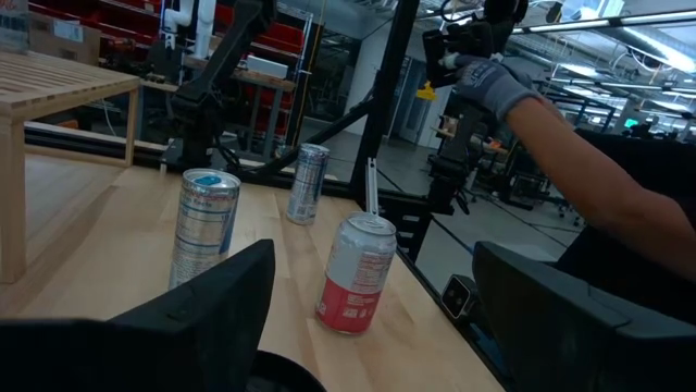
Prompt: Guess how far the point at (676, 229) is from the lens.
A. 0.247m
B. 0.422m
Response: B

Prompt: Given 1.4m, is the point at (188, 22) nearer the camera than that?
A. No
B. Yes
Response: A

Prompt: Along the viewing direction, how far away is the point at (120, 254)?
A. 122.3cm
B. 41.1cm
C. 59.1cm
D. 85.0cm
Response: B

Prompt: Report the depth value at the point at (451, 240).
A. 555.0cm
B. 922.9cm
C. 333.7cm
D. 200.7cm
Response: C

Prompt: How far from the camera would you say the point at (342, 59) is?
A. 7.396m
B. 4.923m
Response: B

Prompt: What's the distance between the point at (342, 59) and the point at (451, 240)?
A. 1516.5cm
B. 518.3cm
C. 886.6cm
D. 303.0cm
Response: D

